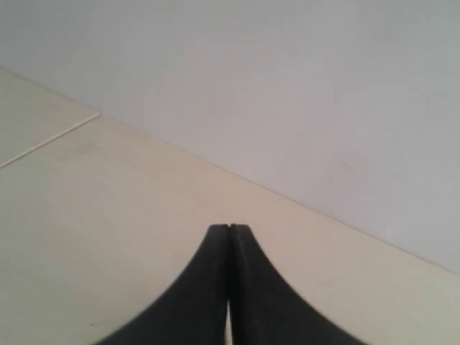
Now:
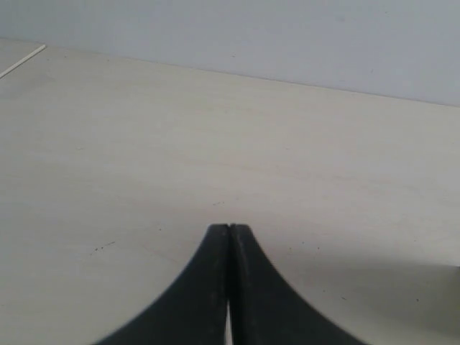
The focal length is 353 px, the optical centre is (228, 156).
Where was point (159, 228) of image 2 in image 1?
hidden
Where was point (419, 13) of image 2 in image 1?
[408, 179]
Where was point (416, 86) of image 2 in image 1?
[396, 235]
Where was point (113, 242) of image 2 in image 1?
[107, 323]
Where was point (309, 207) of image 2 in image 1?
hidden
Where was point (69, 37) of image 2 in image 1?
[119, 112]
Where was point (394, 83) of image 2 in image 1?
[377, 227]
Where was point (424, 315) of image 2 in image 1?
out of view
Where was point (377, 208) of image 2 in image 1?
out of view
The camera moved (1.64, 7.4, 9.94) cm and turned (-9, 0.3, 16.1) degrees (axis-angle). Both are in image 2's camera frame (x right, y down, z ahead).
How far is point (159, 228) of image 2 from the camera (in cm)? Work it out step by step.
Match in image 1: hidden, so can't triangulate
Depth ≈ 34.7 cm
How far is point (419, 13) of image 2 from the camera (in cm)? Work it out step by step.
Match in image 1: (408, 179)
Lens distortion: small
Corrected for the turn = (408, 179) rotated by (9, -0.3, -16.1) degrees = (400, 73)
Shift in y = 73 - 13 = 60 px
Pixels from centre = 73 - 156 = -83 px
Depth = (focal length * move down - pixels from centre * move ahead) / shift = (353 * 7.4 - (-83) * 9.94) / 60 = (2612.2 - (-825.02)) / 60 = 3437.22 / 60 = 57.3 cm
